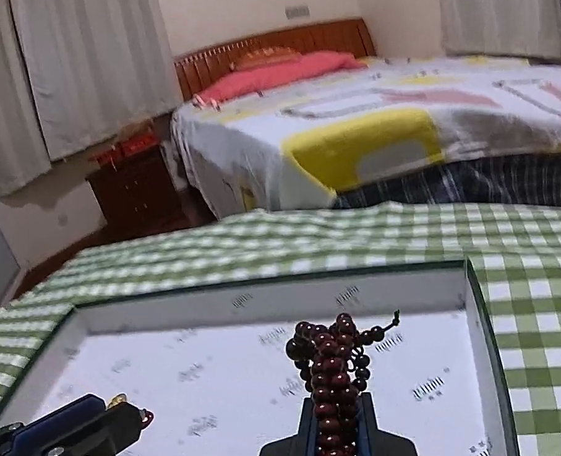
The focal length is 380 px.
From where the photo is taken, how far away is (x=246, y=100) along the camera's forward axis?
5.372ft

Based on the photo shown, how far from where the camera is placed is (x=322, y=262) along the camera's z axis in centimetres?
27.6

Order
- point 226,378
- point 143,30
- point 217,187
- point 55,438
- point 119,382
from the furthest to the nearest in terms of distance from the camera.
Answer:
point 143,30
point 217,187
point 119,382
point 226,378
point 55,438

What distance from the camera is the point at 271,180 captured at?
1.601 feet

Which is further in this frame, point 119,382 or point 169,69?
point 169,69

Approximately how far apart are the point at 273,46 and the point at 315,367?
2547 mm

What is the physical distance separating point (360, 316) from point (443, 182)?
13.24 inches

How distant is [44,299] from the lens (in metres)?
0.44

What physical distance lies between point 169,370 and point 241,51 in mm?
2394

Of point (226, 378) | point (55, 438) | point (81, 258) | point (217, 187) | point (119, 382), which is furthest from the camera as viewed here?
point (217, 187)

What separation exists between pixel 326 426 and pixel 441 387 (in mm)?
99

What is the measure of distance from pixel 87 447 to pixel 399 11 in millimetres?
2609

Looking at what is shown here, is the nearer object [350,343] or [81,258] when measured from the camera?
[350,343]

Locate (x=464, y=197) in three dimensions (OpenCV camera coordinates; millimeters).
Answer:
(254, -53, 492)

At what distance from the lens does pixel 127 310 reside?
0.931ft

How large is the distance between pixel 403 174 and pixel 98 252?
1.614ft

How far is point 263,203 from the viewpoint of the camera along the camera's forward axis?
0.59 metres

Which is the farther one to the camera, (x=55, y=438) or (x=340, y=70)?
(x=340, y=70)

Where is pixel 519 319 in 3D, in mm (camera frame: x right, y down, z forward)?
(139, 48, 185)

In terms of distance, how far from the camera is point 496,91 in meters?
0.66

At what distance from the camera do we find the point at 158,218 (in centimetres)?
210.8

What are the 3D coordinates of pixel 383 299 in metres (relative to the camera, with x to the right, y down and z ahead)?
(0.062, 0.043, 0.220)

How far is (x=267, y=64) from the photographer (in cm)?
200.2
